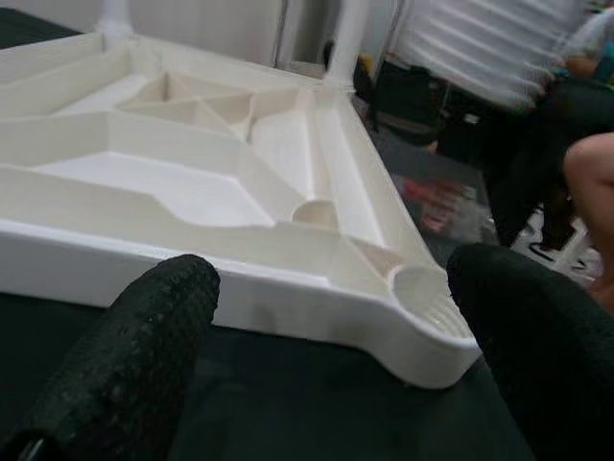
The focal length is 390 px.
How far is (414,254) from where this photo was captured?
0.231 meters

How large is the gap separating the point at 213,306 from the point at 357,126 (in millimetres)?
353

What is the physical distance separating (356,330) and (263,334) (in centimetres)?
4.6

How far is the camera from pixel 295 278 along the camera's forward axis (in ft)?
0.598

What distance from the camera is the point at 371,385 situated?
0.182 m

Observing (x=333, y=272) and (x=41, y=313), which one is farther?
(x=333, y=272)

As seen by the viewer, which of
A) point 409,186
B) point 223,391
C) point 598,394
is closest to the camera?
point 598,394

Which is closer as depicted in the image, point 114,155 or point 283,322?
point 283,322

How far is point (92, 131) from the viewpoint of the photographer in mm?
271

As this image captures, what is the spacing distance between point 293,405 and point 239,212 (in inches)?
5.62

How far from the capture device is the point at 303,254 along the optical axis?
0.212 meters

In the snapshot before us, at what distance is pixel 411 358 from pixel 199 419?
0.328ft

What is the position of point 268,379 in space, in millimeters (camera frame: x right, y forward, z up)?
(-18, 169, -65)

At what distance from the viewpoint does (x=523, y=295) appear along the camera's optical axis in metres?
0.076

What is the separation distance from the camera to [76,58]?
1.250 ft

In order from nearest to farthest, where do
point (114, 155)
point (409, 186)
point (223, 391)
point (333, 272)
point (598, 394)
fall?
point (598, 394), point (223, 391), point (333, 272), point (114, 155), point (409, 186)

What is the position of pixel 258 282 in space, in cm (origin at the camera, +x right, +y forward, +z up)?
(-2.3, 17.9, -2.4)

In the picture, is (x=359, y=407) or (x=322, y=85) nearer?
(x=359, y=407)

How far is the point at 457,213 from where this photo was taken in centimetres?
40.9

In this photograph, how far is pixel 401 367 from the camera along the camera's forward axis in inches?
7.49

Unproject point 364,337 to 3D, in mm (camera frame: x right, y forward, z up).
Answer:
(27, 194, -53)

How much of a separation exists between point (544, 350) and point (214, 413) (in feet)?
0.404

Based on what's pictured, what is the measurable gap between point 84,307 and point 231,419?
8.2cm
